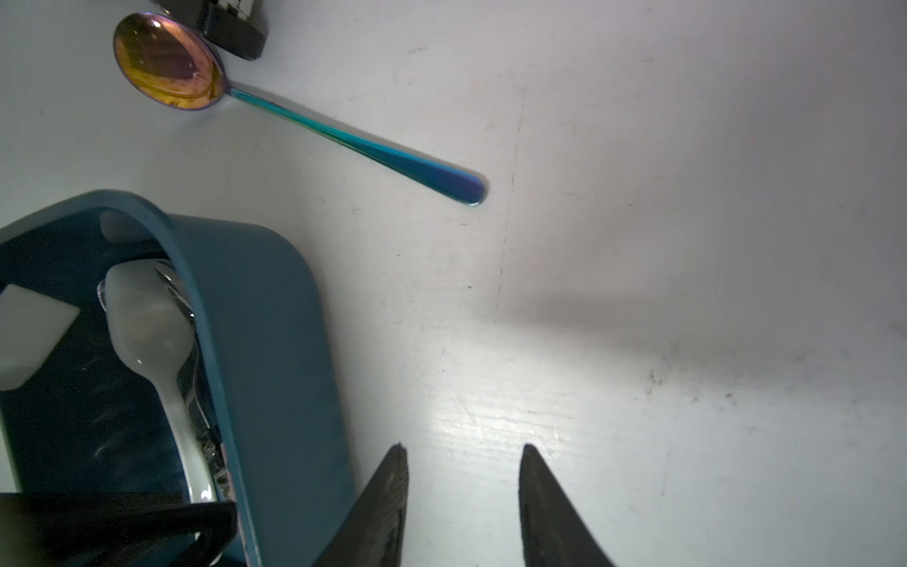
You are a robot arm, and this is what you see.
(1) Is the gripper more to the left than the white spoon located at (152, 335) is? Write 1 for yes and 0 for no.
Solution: 0
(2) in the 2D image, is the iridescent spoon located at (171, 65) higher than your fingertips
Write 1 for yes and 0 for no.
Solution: 1.
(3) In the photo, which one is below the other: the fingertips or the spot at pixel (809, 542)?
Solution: The spot at pixel (809, 542).
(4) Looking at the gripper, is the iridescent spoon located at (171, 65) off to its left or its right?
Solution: Left.
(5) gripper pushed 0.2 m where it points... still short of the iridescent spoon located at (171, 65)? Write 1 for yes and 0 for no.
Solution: 0
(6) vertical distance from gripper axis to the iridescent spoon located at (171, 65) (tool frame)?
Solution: 0.107 m up.
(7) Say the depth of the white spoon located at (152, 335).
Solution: 0.177 m.
